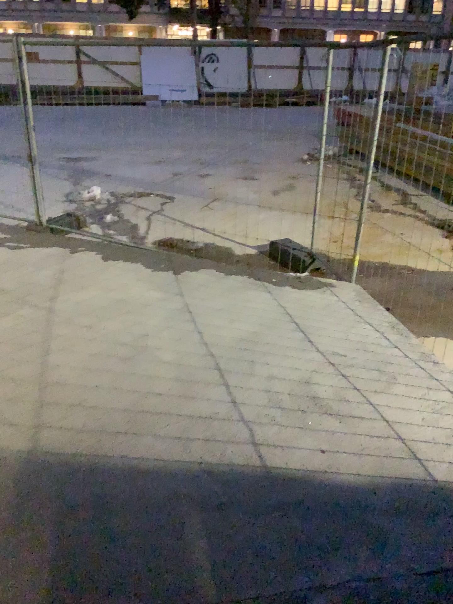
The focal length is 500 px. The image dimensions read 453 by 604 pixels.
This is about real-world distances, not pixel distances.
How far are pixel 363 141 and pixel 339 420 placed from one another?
7.26 ft

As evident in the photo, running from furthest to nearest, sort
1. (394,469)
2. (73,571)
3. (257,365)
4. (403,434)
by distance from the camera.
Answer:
(257,365) → (403,434) → (394,469) → (73,571)

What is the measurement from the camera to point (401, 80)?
323cm

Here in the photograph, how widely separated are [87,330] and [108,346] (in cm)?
30

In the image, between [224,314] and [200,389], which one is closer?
[200,389]

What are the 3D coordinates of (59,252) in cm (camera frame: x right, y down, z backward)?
(-159, -41, -477)

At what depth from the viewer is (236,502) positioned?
6.03 feet

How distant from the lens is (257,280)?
4023 millimetres

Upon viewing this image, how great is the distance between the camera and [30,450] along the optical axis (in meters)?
2.12

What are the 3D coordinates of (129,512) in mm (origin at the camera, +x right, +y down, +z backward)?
(-344, 778, -1796)

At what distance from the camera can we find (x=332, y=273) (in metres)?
4.14

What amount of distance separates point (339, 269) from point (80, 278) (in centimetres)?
214

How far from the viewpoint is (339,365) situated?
2.77m

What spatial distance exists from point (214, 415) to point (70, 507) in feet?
2.52

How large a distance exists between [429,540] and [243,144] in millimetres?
3142

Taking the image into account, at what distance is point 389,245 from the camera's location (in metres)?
3.43

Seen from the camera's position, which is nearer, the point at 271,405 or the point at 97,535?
the point at 97,535

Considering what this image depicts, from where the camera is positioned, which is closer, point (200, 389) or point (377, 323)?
point (200, 389)

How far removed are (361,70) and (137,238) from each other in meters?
2.57

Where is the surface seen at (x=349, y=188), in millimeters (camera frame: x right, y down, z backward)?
(998, -861, -4035)

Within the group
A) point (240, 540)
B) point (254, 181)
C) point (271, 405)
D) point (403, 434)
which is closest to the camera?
point (240, 540)

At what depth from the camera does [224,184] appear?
13.9ft

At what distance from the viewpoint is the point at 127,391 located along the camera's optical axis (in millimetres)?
2543
